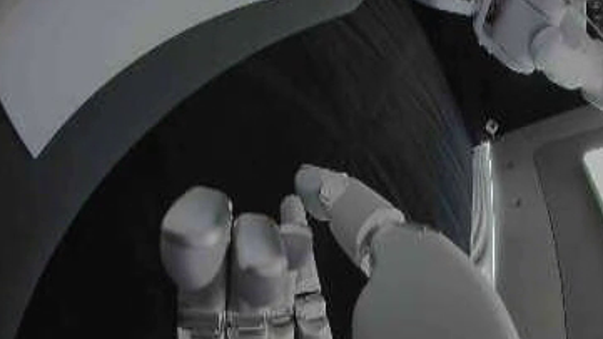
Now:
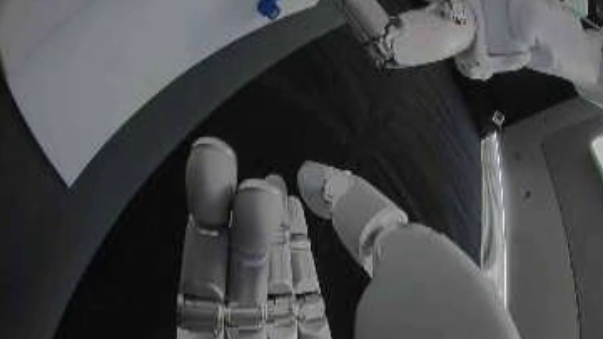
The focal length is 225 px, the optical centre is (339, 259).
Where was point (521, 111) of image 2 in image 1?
[515, 121]
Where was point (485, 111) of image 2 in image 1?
[478, 119]
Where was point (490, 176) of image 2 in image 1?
[481, 182]
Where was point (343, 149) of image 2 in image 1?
[332, 145]
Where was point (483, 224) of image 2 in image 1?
[473, 229]
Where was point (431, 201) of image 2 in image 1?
[421, 203]
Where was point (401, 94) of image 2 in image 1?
[394, 94]
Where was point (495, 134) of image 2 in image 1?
[488, 142]
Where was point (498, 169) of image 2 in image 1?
[490, 176]
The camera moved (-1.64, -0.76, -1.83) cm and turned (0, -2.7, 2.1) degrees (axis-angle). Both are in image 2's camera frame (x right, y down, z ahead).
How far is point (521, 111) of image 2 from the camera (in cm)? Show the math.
Same point in image 1: (515, 121)
Lens distortion: too large to triangulate
Depth by eye ≈ 189.9 cm
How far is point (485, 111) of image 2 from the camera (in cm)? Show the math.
Same point in image 1: (478, 119)
Lens distortion: too large to triangulate
Depth by eye ≈ 213.0 cm
